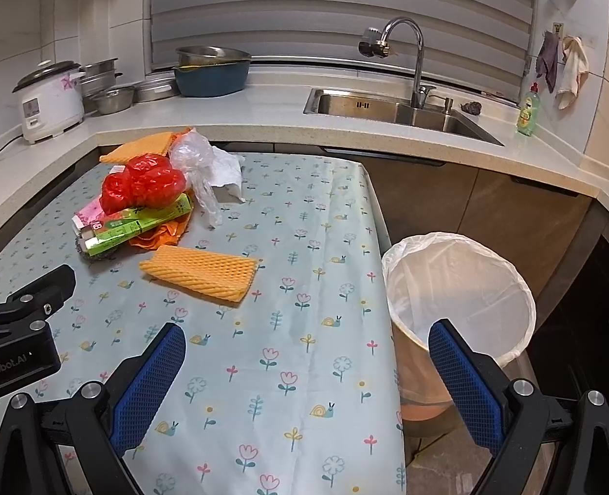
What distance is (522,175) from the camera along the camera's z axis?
2.046ft

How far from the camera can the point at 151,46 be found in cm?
99.0

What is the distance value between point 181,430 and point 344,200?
412 mm

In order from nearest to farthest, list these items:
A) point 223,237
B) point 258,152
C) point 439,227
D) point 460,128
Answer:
point 223,237, point 258,152, point 439,227, point 460,128

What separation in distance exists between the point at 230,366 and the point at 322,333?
0.10 meters

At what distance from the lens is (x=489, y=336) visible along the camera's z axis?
435mm

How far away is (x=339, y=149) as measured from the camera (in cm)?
64.8

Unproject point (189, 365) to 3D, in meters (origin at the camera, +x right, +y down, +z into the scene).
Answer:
(-0.109, 0.112, 0.256)

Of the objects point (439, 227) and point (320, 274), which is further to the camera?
point (439, 227)

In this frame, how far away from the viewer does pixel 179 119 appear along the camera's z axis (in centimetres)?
67.2

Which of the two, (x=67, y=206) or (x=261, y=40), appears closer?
(x=67, y=206)

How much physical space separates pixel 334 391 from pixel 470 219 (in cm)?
69.0

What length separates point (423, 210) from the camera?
0.74 meters

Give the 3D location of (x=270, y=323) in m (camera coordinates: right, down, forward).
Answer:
(-0.035, 0.078, 0.302)

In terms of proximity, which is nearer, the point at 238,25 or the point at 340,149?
the point at 340,149

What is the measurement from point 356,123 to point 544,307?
99.7 cm

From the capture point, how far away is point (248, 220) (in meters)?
0.44

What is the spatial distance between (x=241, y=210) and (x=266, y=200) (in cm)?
4.6

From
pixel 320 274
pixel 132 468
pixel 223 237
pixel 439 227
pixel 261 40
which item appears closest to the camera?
pixel 132 468

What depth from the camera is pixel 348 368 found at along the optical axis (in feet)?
0.86

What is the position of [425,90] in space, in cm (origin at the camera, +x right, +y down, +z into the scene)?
(44.6, -57.5, 94.1)

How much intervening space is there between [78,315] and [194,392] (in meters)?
0.19

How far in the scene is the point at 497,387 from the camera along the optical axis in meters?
0.07
